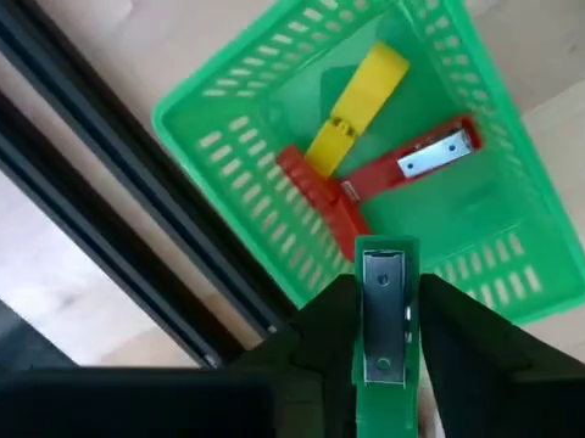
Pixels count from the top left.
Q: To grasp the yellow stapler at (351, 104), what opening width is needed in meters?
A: 0.018 meters
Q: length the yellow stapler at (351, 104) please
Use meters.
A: 0.064 meters
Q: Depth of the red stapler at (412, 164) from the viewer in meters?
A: 0.184 meters
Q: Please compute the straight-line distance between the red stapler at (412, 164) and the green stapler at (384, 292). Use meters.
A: 0.100 meters
